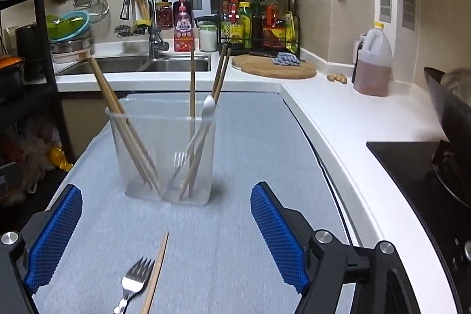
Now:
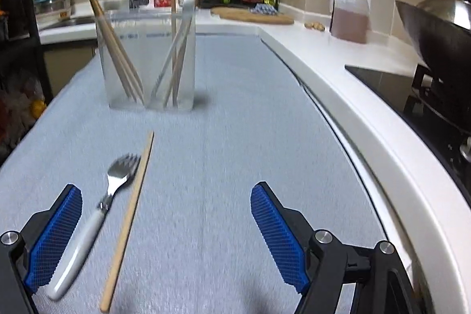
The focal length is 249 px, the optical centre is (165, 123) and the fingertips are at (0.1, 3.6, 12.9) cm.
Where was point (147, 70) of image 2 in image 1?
[163, 151]
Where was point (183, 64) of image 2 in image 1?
[201, 160]
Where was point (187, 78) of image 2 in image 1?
[205, 165]
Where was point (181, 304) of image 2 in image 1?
out of view
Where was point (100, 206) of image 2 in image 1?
out of view
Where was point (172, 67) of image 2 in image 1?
[189, 163]
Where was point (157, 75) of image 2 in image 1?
[174, 165]
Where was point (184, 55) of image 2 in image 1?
[202, 152]
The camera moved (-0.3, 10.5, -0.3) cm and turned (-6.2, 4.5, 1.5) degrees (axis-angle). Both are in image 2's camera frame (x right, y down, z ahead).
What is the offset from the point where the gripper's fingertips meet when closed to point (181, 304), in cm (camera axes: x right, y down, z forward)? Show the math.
Match in image 1: out of view, so can't triangulate
Estimated depth ≈ 15.0 cm
Right of the camera ≈ 1.2 cm
Down from the camera ≈ 13.7 cm
From the fingertips = (right, down, depth) − fingertips = (1.2, 13.7, 15.0) − (0.1, 3.6, 12.9) = (1.1, 10.1, 2.1) cm
Between the fingers? no
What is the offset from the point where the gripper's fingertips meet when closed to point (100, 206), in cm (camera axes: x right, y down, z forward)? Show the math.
Match in image 1: out of view, so can't triangulate
Estimated depth ≈ 22.9 cm
Right of the camera ≈ -6.4 cm
Down from the camera ≈ 8.2 cm
From the fingertips = (right, down, depth) − fingertips = (-6.4, 8.2, 22.9) − (0.1, 3.6, 12.9) = (-6.5, 4.6, 10.0) cm
Between the fingers? no
